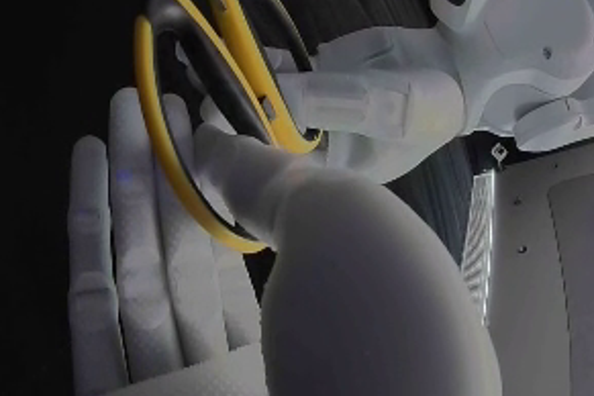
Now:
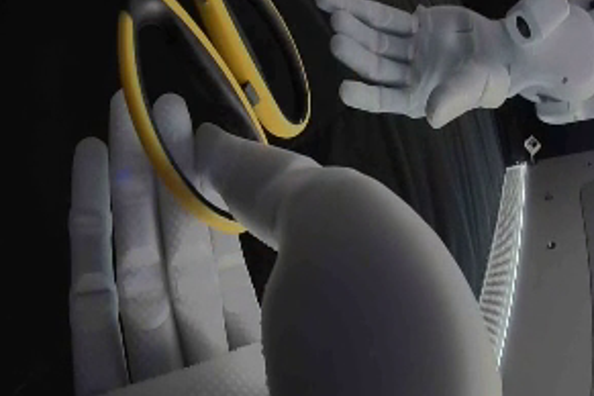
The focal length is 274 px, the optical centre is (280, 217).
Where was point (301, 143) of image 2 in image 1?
hidden
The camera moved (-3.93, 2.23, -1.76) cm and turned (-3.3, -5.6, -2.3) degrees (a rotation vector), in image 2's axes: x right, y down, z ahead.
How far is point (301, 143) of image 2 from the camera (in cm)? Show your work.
Same point in image 1: hidden, so can't triangulate
Depth ≈ 71.0 cm
